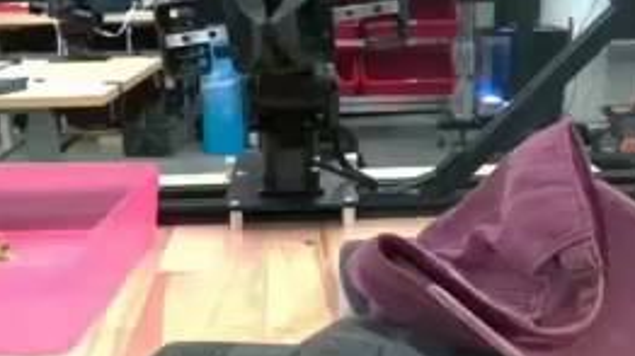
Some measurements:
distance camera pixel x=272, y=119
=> 75.1 centimeters from the camera.
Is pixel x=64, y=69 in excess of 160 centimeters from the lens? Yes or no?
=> yes
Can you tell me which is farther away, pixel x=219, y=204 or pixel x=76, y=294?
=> I think pixel x=219, y=204.
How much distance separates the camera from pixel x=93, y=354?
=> It's 50.8 centimeters away.
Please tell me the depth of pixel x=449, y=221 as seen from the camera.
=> Roughly 53.3 centimeters.
